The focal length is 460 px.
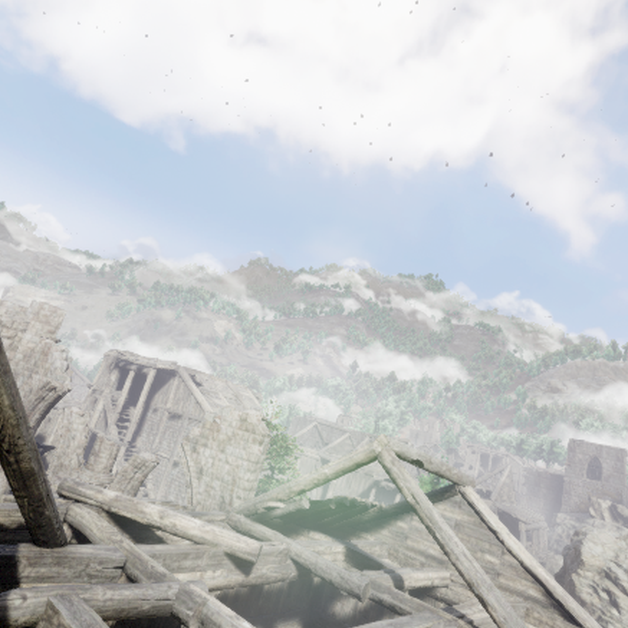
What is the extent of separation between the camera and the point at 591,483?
53021mm

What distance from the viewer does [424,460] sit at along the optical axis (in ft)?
41.9

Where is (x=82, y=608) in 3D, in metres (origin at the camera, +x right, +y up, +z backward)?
(-2.92, -3.76, -6.03)

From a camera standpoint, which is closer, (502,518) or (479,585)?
(479,585)

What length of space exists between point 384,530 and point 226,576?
706 centimetres

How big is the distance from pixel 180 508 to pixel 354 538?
21.3ft

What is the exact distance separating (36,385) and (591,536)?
26725 millimetres

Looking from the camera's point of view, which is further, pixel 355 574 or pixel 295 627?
pixel 295 627

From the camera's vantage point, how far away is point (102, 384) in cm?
3604

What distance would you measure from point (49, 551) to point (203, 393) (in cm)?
2562

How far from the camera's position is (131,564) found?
831 centimetres

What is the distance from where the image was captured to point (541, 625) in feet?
38.7

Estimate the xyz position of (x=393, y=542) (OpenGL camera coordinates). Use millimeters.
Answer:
(2639, -7578, -15193)

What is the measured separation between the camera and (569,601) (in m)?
11.6

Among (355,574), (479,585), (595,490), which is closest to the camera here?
(479,585)

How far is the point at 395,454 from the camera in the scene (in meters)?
12.0

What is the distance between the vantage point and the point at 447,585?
1346 centimetres

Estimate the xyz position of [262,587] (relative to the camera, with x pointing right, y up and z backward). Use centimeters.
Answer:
(-158, -857, -1459)

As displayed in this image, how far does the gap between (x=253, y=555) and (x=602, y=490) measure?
56546 mm

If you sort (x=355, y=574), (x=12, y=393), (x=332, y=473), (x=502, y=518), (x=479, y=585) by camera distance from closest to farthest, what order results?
1. (x=12, y=393)
2. (x=479, y=585)
3. (x=355, y=574)
4. (x=332, y=473)
5. (x=502, y=518)

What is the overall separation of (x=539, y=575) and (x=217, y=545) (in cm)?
863

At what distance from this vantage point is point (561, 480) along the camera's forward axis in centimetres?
5618

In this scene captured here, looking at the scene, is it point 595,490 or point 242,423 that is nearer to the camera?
point 242,423
